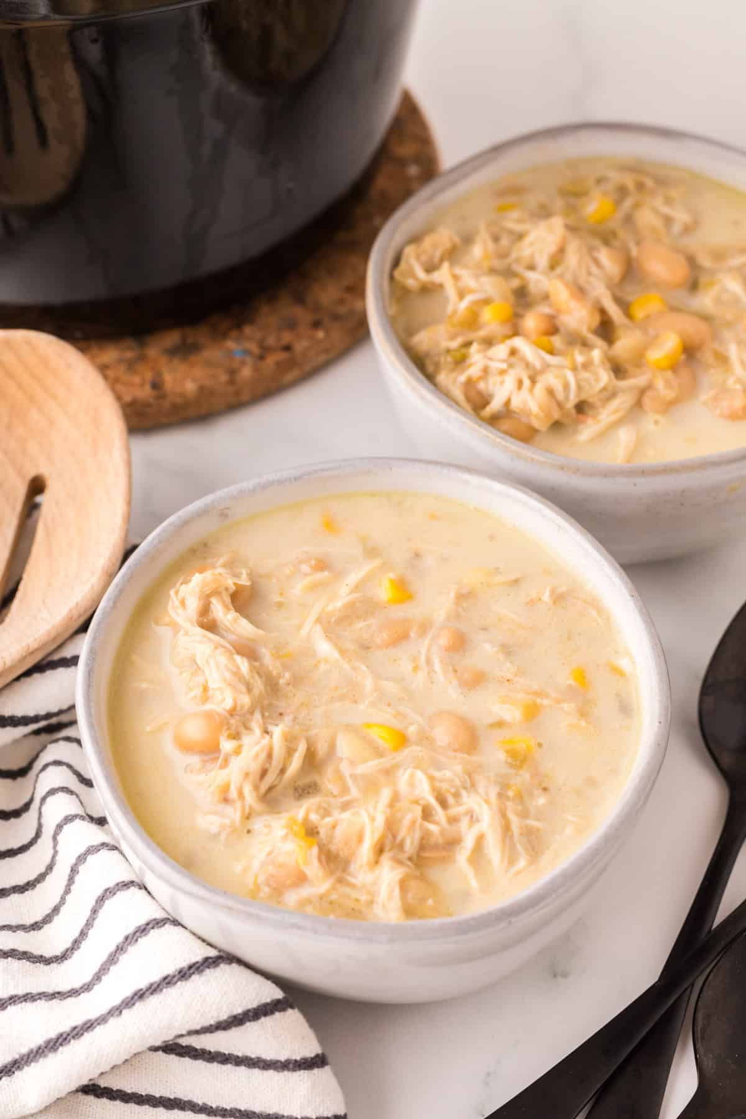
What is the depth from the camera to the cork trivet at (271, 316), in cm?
79.8
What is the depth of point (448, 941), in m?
0.625
